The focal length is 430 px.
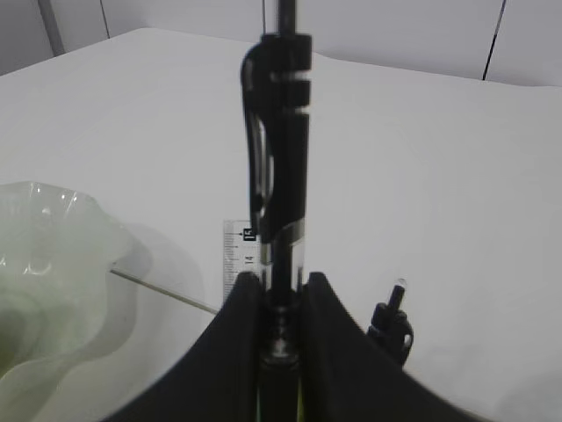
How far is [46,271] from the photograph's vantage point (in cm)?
32.9

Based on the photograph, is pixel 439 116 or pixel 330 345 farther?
pixel 439 116

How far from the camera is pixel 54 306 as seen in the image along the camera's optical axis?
0.31 meters

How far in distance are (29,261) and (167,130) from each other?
9.94 inches

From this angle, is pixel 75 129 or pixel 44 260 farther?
pixel 75 129

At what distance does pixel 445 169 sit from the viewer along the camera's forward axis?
0.47 metres

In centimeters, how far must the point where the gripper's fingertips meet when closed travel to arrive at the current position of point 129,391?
18.8

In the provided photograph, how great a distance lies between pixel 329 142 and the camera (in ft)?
1.70

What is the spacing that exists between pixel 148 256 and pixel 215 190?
104mm

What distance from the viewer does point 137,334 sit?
292 millimetres

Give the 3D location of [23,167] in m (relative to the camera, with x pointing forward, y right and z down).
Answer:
(0.469, -0.280, -0.029)

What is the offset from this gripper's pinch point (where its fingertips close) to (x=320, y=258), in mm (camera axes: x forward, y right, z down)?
(232, 32, 27)

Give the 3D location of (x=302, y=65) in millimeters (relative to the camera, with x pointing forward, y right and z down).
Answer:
(92, 4, -28)

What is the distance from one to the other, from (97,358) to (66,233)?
3.99 inches

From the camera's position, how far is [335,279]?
1.097ft

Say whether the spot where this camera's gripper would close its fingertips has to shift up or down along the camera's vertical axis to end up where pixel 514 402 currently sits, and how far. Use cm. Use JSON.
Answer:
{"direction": "down", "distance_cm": 9.5}

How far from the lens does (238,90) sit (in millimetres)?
651

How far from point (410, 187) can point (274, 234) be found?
0.36 meters

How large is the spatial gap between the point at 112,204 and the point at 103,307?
0.18 m

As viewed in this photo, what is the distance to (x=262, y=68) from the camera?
9.1 cm

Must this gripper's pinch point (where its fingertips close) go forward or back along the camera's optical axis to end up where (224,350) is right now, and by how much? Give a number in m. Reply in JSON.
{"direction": "back", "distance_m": 0.042}

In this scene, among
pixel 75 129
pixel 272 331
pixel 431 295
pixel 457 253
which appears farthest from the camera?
pixel 75 129

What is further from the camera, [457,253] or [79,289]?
[457,253]

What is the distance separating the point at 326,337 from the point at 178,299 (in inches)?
10.03

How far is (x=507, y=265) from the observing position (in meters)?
0.35

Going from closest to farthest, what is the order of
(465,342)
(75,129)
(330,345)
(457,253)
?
(330,345) < (465,342) < (457,253) < (75,129)

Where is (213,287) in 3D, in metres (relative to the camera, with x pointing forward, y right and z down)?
(0.326, -0.052, 0.071)
